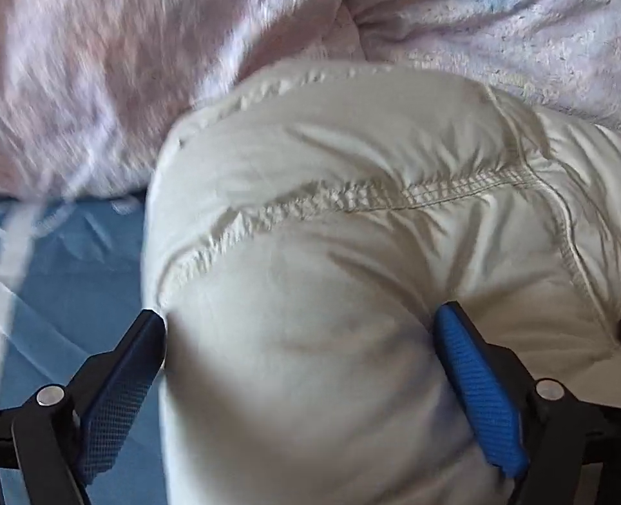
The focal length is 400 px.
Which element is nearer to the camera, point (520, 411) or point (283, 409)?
point (520, 411)

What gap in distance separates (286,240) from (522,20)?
1.094 ft

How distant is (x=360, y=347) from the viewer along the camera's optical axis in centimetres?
10.0

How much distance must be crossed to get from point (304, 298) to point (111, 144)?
0.648ft

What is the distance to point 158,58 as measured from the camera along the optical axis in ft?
0.710

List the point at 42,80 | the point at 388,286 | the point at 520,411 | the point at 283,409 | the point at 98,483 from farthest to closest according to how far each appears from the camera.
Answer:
the point at 42,80
the point at 98,483
the point at 388,286
the point at 283,409
the point at 520,411

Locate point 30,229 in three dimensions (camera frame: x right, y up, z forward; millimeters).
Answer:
(-210, 11, 246)

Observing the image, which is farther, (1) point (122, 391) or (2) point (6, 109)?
(2) point (6, 109)

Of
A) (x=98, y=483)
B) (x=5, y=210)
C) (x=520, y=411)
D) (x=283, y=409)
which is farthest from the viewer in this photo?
(x=5, y=210)

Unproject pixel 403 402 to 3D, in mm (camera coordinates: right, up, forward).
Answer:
(24, -39, 94)

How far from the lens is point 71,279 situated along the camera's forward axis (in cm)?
22.7

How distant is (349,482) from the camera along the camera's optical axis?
81mm

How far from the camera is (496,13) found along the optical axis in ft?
0.925

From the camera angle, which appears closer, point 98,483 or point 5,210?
point 98,483

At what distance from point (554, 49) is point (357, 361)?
36.5cm

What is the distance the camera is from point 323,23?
253mm

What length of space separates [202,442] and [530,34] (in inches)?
15.47

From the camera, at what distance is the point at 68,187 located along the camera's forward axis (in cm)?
25.0

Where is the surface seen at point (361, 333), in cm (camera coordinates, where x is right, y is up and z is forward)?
(1.3, -2.1, 10.2)

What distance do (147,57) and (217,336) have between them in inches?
7.69

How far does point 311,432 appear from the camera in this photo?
0.088 m

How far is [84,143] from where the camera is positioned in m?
0.228
